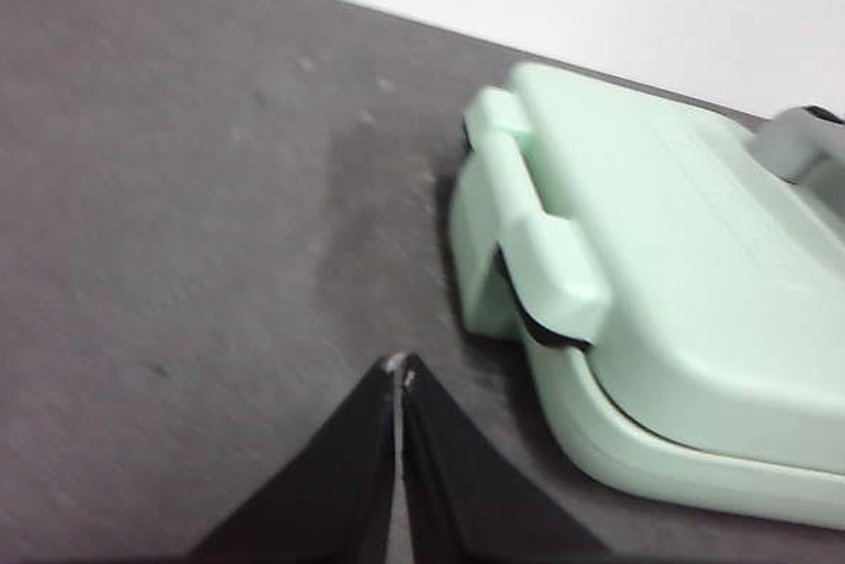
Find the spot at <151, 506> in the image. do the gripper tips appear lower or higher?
higher

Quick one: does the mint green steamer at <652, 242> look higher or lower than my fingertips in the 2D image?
higher

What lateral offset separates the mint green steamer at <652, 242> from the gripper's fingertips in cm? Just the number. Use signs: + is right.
9.7

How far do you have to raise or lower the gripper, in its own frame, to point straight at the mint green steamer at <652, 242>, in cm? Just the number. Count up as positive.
-2.5

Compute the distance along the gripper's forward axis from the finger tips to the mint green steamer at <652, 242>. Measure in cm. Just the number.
12.7

